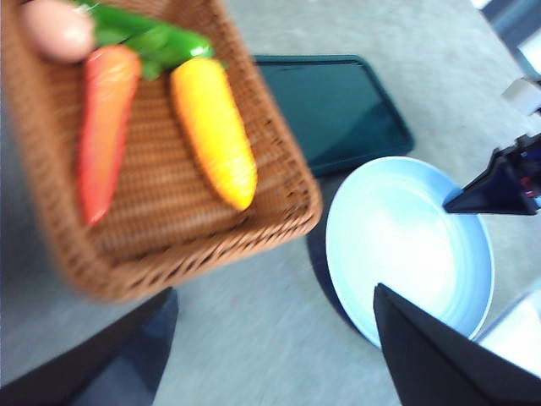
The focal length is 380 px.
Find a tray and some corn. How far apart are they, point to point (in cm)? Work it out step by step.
Tray: pixel (334, 105), depth ≈ 49.6 cm
Corn: pixel (215, 132), depth ≈ 32.0 cm
Offset across the image ≈ 14.3 cm
Depth offset = 49.6 - 32.0 = 17.6 cm
Straight-line distance = √(offset across the image² + depth offset²) = √(14.3² + 17.6²) = 22.7 cm
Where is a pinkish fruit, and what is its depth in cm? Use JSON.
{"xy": [57, 29], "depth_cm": 29.6}
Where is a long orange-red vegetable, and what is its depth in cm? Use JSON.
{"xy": [103, 126], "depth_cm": 28.5}
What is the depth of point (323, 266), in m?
0.377
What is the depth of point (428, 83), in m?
0.654
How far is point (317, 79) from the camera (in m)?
0.504
